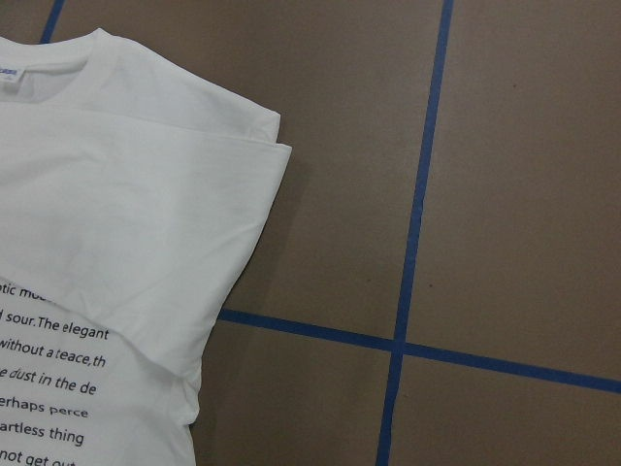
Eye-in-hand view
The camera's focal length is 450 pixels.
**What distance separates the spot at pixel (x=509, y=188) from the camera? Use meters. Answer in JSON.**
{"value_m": 0.412}

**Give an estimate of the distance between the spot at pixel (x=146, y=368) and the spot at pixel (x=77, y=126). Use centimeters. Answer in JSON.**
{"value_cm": 24.1}

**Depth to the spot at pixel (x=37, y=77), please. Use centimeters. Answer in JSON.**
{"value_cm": 44.8}

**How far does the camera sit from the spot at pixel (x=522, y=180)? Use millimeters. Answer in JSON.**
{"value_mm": 414}

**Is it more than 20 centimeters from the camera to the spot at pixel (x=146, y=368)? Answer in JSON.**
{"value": true}

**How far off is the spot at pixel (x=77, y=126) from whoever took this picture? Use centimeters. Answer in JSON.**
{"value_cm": 43.4}

